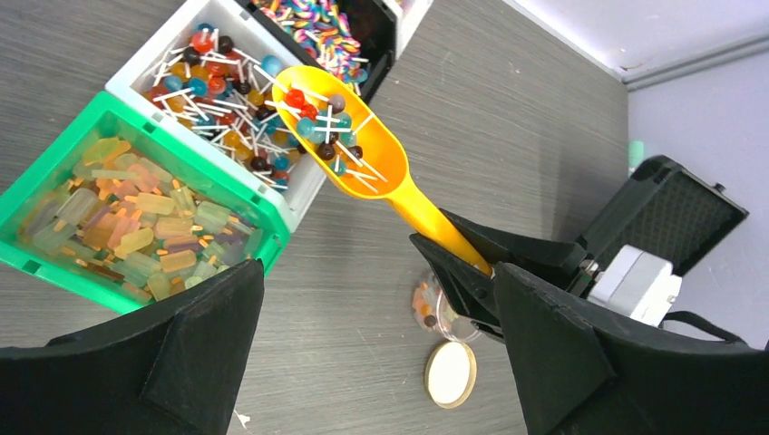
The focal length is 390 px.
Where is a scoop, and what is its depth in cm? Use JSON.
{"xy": [385, 158], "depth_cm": 31.3}
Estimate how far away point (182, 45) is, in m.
0.315
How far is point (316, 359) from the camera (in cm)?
41.7
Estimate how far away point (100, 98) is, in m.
0.256
